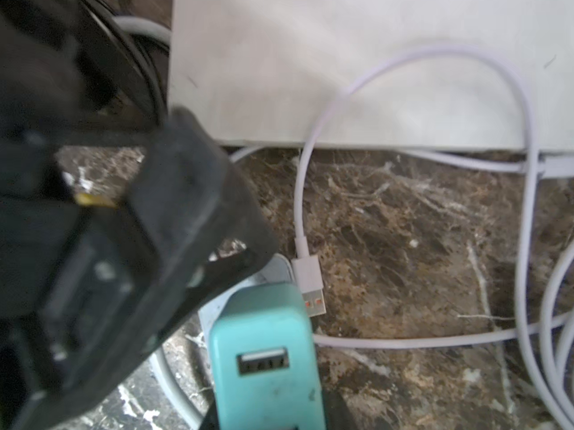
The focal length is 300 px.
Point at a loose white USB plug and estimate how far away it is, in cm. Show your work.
Pixel: (308, 283)
Edges: (304, 257), (316, 315)
Apparent size = sqrt((316 - 304)^2 + (315 - 257)^2) = 59 px
Actual size: about 2.9 cm
Depth = focal length * actual size / apparent size = 300 * 2.9 / 59 = 14.7 cm
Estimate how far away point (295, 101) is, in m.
0.145
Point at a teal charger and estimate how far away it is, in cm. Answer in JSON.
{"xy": [270, 389], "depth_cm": 7.0}
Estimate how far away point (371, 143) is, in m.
0.144
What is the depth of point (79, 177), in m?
0.169
